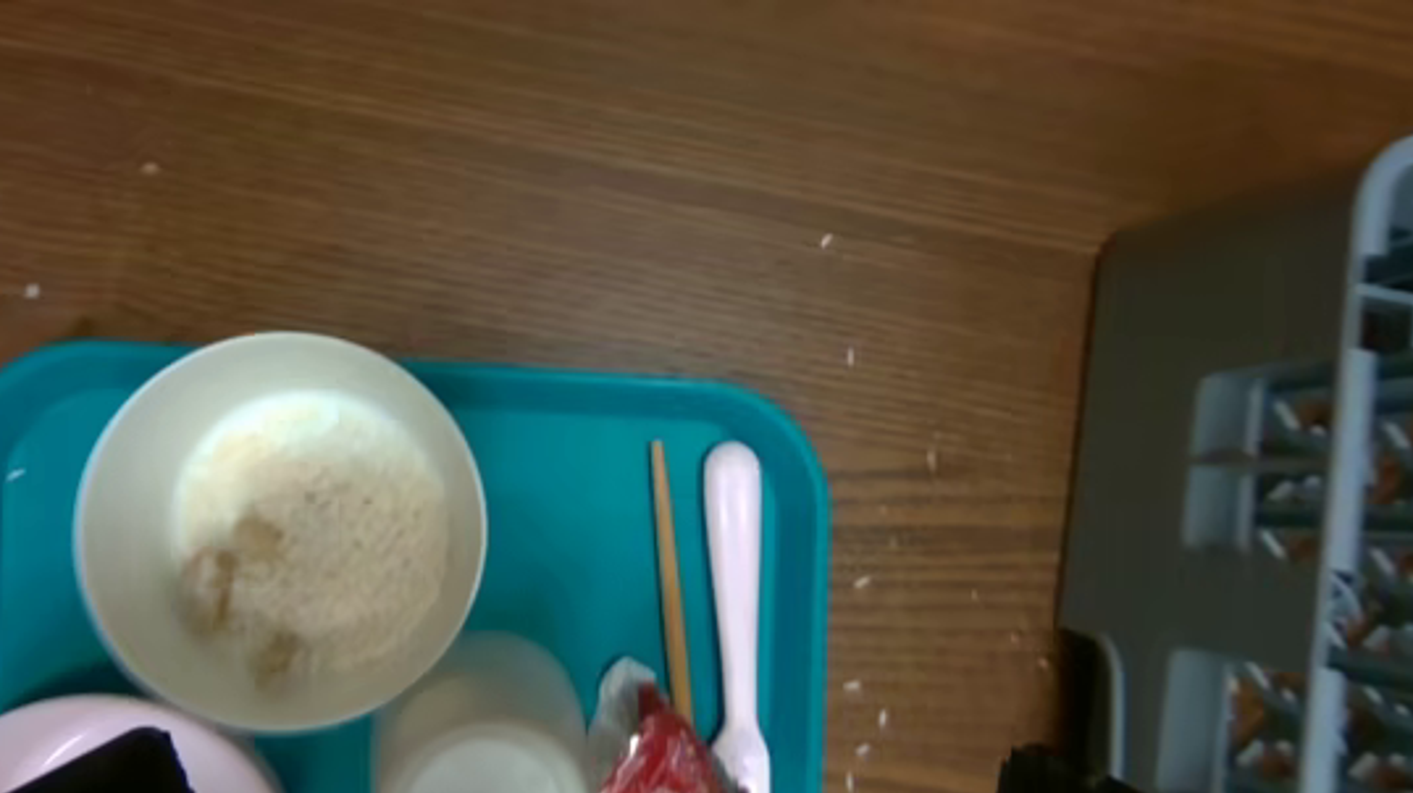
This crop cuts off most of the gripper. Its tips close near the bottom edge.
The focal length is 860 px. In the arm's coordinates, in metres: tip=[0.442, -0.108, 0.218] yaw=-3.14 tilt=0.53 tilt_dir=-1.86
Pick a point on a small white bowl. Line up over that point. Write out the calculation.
Small white bowl: at (256, 366)
Going straight down, the gripper lands at: (490, 596)
Offset right in the picture ≈ -0.077 m
Offset up in the picture ≈ 0.076 m
Picture right, in the arm's axes = (cos(yaw), sin(yaw)) = (cos(-3.14), sin(-3.14)) = (-1.000, -0.002)
Picture up, in the arm's axes = (-sin(yaw), cos(yaw)) = (0.002, -1.000)
Move = offset right × picture right + offset up × picture up = -0.077 × (-1.000, -0.002) + 0.076 × (0.002, -1.000) = (0.077, -0.076) m
Target = tip + move = (0.442, -0.108) + (0.077, -0.076) = (0.519, -0.184) m
Distance to move = √(0.077² + (-0.076)²) = 0.108 m
Lined up before moving (within 0.02 m)? 0.108 ≥ 0.02, so no
